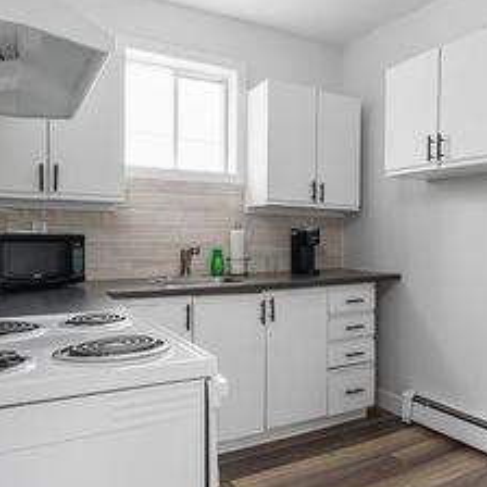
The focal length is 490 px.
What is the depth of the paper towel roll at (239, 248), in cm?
323.4
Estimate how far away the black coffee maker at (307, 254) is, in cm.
332.6
